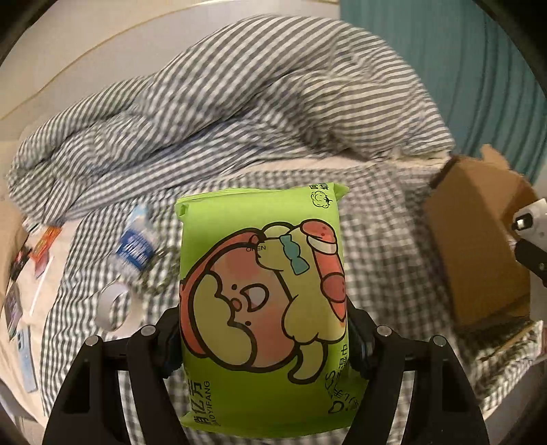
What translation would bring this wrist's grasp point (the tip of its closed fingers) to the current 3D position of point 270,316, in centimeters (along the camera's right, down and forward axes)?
(0.2, -0.4, -5.7)

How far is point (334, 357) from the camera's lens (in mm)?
68

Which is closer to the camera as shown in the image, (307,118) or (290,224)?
(290,224)

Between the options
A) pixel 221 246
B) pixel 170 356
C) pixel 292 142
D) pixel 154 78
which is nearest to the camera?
pixel 170 356

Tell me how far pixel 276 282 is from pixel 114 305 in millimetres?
322

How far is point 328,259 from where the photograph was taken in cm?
8.1

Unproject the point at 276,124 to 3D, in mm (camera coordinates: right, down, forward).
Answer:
(22, -237, 412)

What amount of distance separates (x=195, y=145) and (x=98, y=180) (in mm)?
284

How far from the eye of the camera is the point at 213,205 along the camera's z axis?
0.324 ft

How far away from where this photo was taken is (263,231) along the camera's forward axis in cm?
8.9

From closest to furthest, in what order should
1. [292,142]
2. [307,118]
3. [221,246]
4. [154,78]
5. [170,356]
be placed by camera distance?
[170,356] < [221,246] < [154,78] < [307,118] < [292,142]

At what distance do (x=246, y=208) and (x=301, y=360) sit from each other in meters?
0.068

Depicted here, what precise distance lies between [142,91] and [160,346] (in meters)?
0.427

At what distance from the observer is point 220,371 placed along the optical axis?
6.7 centimetres

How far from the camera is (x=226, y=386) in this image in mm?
65

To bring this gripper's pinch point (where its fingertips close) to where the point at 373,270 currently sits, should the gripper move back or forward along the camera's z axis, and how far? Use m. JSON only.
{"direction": "forward", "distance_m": 0.143}

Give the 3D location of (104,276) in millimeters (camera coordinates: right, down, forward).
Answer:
(-290, 76, 292)

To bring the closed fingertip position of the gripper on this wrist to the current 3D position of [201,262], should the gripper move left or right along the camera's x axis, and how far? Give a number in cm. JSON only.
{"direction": "left", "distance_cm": 2.7}

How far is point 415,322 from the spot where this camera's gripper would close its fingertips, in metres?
0.236

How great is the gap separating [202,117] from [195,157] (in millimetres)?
97

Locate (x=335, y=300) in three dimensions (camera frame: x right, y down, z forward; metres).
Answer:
(0.027, 0.025, 0.075)

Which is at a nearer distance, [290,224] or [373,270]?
[290,224]

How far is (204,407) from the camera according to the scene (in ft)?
0.206

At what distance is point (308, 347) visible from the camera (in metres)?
0.069

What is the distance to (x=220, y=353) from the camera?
0.229ft

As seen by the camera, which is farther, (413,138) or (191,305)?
(413,138)

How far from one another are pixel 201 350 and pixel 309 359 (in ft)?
0.136
